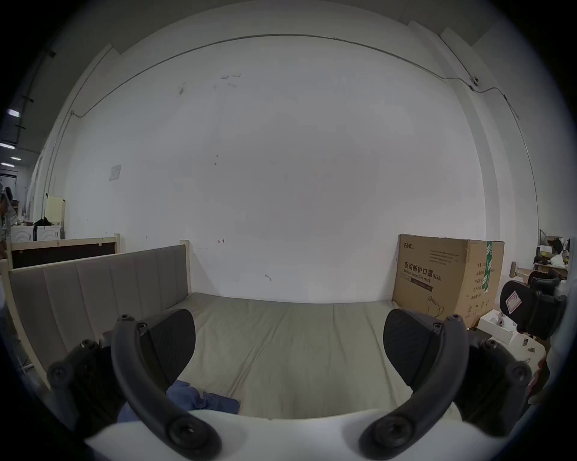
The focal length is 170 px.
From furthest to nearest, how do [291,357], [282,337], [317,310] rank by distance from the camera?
[317,310] → [282,337] → [291,357]

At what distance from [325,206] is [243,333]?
0.874m

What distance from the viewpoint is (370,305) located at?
3.297ft

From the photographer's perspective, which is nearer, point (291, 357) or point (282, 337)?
point (291, 357)

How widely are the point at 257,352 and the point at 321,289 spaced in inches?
25.36

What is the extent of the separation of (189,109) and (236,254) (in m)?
1.337

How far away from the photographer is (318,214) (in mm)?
1088

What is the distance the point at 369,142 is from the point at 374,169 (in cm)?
22.2

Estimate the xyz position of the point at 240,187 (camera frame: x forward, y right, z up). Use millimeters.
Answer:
(1092, -321, 296)

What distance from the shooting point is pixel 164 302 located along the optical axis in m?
0.755

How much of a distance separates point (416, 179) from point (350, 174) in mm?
581

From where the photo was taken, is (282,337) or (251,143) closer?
(282,337)

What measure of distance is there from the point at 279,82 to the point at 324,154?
0.776m

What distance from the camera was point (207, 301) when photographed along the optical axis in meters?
0.976

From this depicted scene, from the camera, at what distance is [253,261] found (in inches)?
43.32

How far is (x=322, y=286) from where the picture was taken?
1.093 metres

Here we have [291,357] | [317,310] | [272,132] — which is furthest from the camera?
[272,132]

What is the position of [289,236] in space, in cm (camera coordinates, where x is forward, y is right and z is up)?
(109.4, 0.5, -3.2)

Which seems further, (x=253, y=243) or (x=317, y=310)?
(x=253, y=243)

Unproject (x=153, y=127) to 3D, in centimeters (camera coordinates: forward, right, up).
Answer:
(109.0, -129.6, 100.0)

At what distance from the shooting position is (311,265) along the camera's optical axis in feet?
3.588

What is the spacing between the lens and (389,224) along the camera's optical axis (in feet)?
3.544

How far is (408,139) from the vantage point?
41.19 inches
